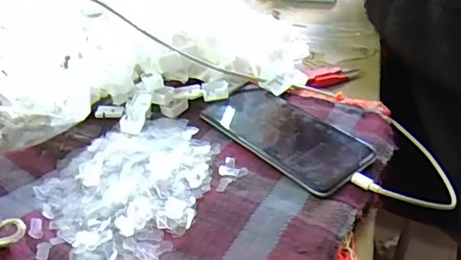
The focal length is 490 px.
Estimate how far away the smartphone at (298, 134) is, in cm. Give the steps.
Opposite edges: (214, 102), (349, 179)
True size across the line of sight ≈ 14.4 cm
Size in pixels = √((349 − 214)² + (179 − 102)²) = 155 px
Depth = focal length × true size ÷ size in pixels = 490 × 14.4 ÷ 155 = 45.5 cm
